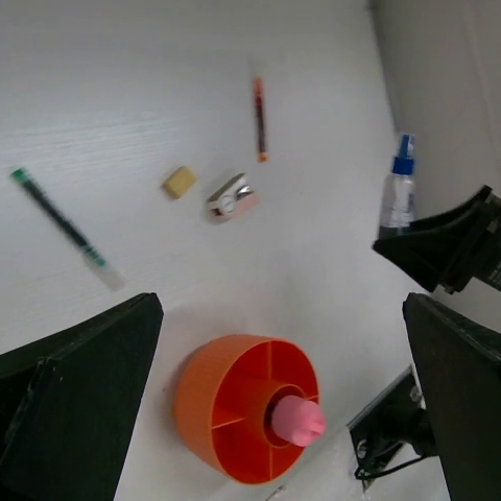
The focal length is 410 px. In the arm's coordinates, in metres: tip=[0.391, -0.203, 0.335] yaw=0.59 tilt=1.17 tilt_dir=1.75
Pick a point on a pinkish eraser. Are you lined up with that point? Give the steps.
Pinkish eraser: at (299, 420)
Spot straight below the gripper: (57, 304)
Gap right in the image ≈ 0.171 m
Gap up in the image ≈ -0.107 m
Image right, in the arm's axes = (cos(yaw), sin(yaw)) = (cos(0.59), sin(0.59)) = (0.831, 0.556)
Image up, in the arm's axes = (-sin(yaw), cos(yaw)) = (-0.556, 0.831)
Move = gap right × image right + gap up × image up = 0.171 × (0.831, 0.556) + (-0.107) × (-0.556, 0.831) = (0.202, 0.006) m
Goal = tip + move = (0.391, -0.203) + (0.202, 0.006) = (0.593, -0.197) m
Length of the move = √(0.202² + 0.006²) = 0.202 m
Lined up (within 0.02 m)? 0.202 ≥ 0.02, so no
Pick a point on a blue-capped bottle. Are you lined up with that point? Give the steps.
Blue-capped bottle: at (396, 218)
Spot straight below the gripper: (57, 304)
Gap right in the image ≈ 0.262 m
Gap up in the image ≈ 0.087 m
Image right, in the arm's axes = (cos(yaw), sin(yaw)) = (cos(0.59), sin(0.59)) = (0.831, 0.556)
Image up, in the arm's axes = (-sin(yaw), cos(yaw)) = (-0.556, 0.831)
Move = gap right × image right + gap up × image up = 0.262 × (0.831, 0.556) + 0.087 × (-0.556, 0.831) = (0.169, 0.218) m
Goal = tip + move = (0.391, -0.203) + (0.169, 0.218) = (0.560, 0.015) m
Length of the move = √(0.169² + 0.218²) = 0.276 m
Lined up (within 0.02 m)? 0.276 ≥ 0.02, so no
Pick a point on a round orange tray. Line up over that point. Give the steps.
Round orange tray: at (234, 380)
Spot straight below the gripper: (57, 304)
Gap right in the image ≈ 0.159 m
Gap up in the image ≈ -0.081 m
Image right, in the arm's axes = (cos(yaw), sin(yaw)) = (cos(0.59), sin(0.59)) = (0.831, 0.556)
Image up, in the arm's axes = (-sin(yaw), cos(yaw)) = (-0.556, 0.831)
Move = gap right × image right + gap up × image up = 0.159 × (0.831, 0.556) + (-0.081) × (-0.556, 0.831) = (0.177, 0.021) m
Goal = tip + move = (0.391, -0.203) + (0.177, 0.021) = (0.568, -0.182) m
Length of the move = √(0.177² + 0.021²) = 0.178 m
Already lined up (within 0.02 m)? 0.178 ≥ 0.02, so no
